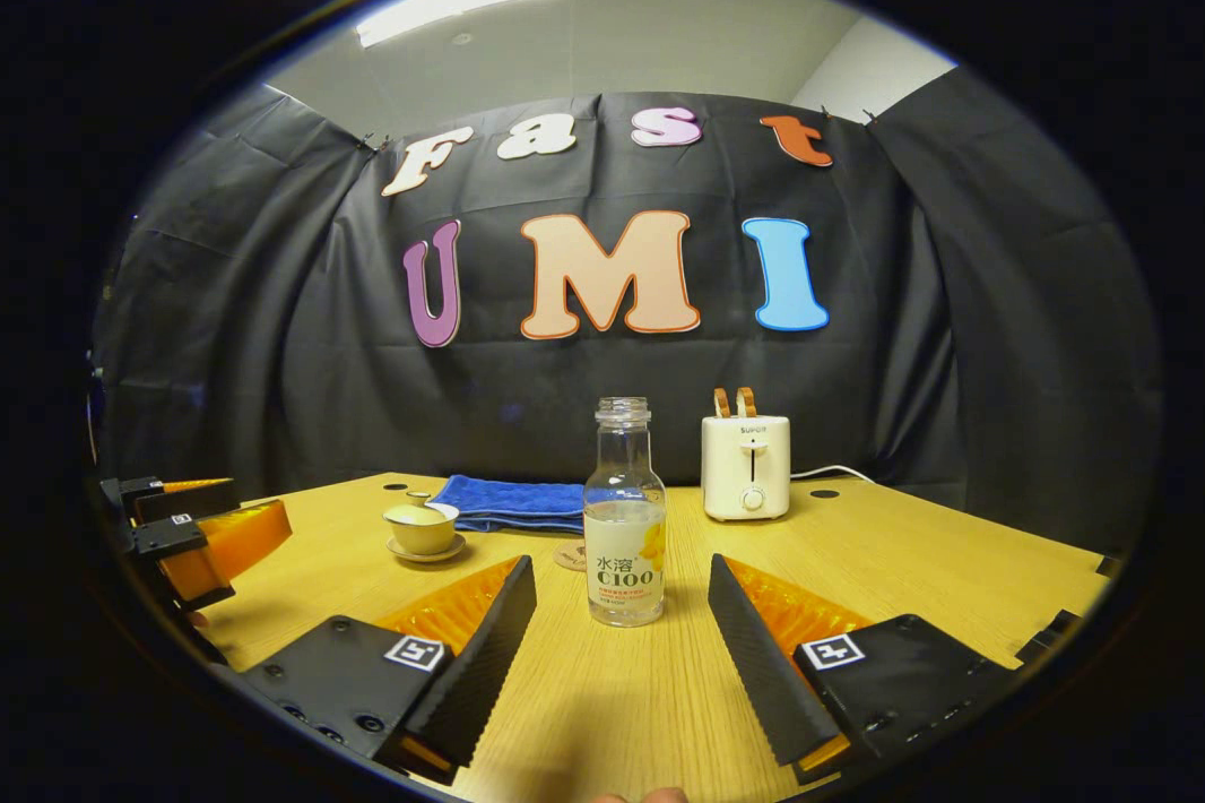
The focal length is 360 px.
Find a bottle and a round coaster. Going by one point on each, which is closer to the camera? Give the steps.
Bottle: pixel (621, 488), depth ≈ 23.5 cm
Round coaster: pixel (571, 558), depth ≈ 36.6 cm
Compare the depths: 23.5 < 36.6
Answer: bottle
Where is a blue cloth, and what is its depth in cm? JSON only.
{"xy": [495, 504], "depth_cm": 47.6}
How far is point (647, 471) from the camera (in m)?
0.246
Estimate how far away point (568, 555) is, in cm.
37.2
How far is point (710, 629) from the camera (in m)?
0.218
